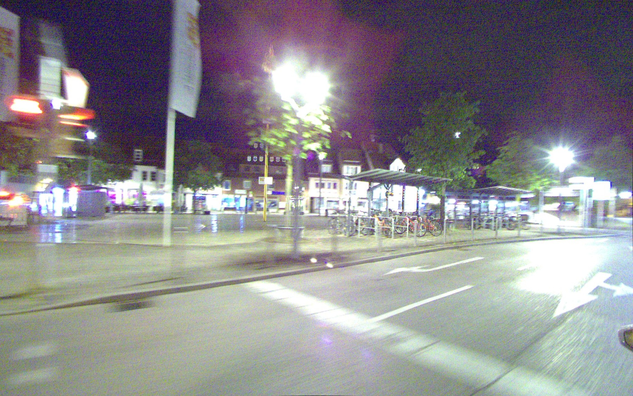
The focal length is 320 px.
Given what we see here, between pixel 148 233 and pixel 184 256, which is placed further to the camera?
pixel 148 233

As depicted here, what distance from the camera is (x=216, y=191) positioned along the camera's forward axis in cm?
5409

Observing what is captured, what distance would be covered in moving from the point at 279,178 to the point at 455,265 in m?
49.9

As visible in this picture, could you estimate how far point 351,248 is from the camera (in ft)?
32.8

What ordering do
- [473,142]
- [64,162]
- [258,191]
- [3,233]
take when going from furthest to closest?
[258,191], [64,162], [473,142], [3,233]

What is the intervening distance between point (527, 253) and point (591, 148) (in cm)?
3273

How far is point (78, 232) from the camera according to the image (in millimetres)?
13223

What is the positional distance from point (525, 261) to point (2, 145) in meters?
21.0

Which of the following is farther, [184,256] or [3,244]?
[3,244]

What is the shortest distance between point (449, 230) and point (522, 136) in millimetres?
12942

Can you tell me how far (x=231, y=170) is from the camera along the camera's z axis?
55046 millimetres

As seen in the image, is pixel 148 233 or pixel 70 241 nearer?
pixel 70 241

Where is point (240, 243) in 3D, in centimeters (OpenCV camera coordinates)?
(-244, 129, 1008)

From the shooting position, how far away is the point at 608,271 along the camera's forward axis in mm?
7688

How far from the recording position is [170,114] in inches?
377

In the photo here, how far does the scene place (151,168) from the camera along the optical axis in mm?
51477

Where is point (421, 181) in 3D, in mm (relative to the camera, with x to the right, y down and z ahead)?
(4889, -877, 15491)

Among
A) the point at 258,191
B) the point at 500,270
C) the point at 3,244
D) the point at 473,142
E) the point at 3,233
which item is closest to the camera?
the point at 500,270

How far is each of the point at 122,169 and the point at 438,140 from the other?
3916 centimetres

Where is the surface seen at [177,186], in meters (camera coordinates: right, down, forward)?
(-18.42, -1.69, 42.31)

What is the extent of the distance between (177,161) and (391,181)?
113 ft

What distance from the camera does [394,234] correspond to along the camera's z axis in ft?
45.8

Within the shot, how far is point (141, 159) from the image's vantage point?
168ft
